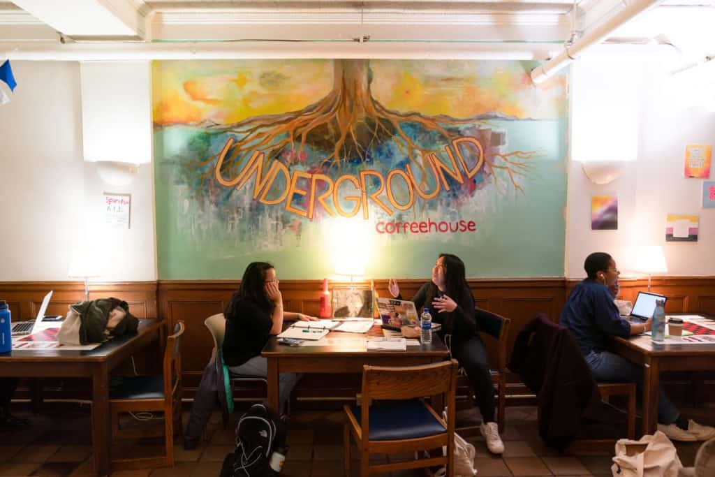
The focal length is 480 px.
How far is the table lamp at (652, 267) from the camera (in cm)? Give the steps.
Edges: (649, 245), (649, 291)
Physical size ≈ 36.9 cm
Size in pixels = 291 − 245 = 46 px
Depth = focal length × physical size ÷ size in pixels = 480 × 36.9 ÷ 46 = 385.0 cm
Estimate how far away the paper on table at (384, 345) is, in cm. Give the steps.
Edges: (366, 344), (406, 344)
Physical size ≈ 25.7 cm
Size in pixels = 406 − 366 = 40 px
Depth = focal length × physical size ÷ size in pixels = 480 × 25.7 ÷ 40 = 308.4 cm
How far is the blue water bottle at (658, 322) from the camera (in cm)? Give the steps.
Edges: (659, 298), (658, 342)
Physical size ≈ 28.9 cm
Size in pixels = √((659 − 658)² + (342 − 298)²) = 44 px
Depth = focal length × physical size ÷ size in pixels = 480 × 28.9 ÷ 44 = 315.3 cm
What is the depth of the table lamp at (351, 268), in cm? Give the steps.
Edges: (335, 268), (364, 268)
Physical size ≈ 24.0 cm
Size in pixels = 364 − 335 = 29 px
Depth = focal length × physical size ÷ size in pixels = 480 × 24.0 ÷ 29 = 397.2 cm
